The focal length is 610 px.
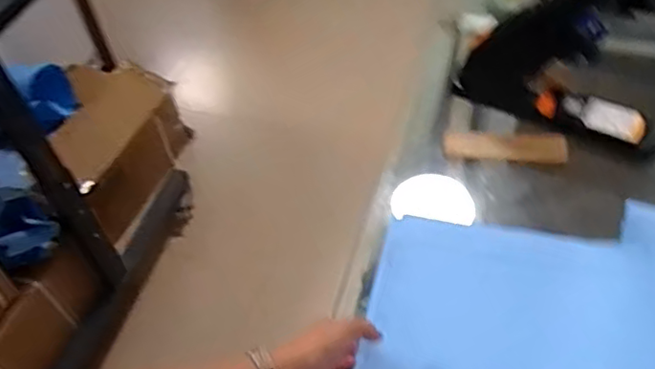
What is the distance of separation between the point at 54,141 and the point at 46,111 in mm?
252

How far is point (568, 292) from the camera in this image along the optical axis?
706 millimetres

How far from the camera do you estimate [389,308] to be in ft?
2.32

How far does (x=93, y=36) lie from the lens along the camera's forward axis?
2.28 metres

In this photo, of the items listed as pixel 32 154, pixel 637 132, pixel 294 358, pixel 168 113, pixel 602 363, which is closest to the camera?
pixel 294 358

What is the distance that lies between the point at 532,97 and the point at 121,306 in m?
1.26

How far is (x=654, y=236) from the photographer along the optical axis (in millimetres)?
746

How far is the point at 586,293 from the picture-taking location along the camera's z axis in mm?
704

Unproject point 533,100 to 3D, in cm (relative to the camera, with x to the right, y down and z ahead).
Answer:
(31.3, -12.8, 90.9)

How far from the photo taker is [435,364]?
2.201ft

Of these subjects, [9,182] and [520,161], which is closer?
[520,161]

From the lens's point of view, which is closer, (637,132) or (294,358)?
(294,358)

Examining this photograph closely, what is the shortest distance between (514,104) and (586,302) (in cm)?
35.1

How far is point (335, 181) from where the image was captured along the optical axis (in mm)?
2513

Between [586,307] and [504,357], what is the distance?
123mm

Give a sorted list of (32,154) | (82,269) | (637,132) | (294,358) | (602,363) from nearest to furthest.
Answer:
(294,358) → (602,363) → (637,132) → (82,269) → (32,154)

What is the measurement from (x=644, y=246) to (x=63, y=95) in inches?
75.95

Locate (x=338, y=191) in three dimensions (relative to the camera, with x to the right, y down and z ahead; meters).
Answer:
(0.047, 0.030, 2.528)

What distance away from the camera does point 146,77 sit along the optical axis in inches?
84.39

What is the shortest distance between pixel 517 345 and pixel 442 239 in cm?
15.8

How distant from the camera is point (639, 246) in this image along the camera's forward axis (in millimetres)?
741

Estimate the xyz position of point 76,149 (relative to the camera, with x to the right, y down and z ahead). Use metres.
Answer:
(-0.715, -0.099, 1.840)

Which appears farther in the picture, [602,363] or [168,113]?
[168,113]
